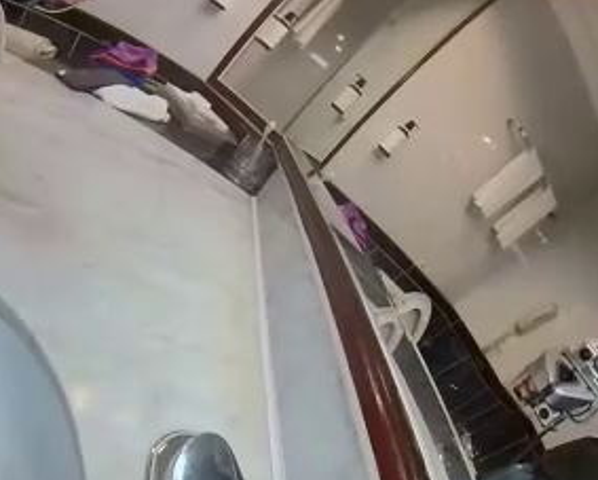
**Question:** Would you say the spot at pixel (377, 259) lies more than 0.7 metres from where the camera is?
**Answer:** yep

**Question:** which is nearer, the spot at pixel (180, 415) or the spot at pixel (189, 375)
**Answer:** the spot at pixel (180, 415)

**Question:** Estimate the true distance between the spot at pixel (153, 261) and the spot at pixel (212, 337). Roughly is fine.
**Answer:** about 0.11 metres

**Question:** Which one is less deep in the scene, the spot at pixel (212, 337) or the spot at pixel (413, 233)?
**Answer:** the spot at pixel (212, 337)

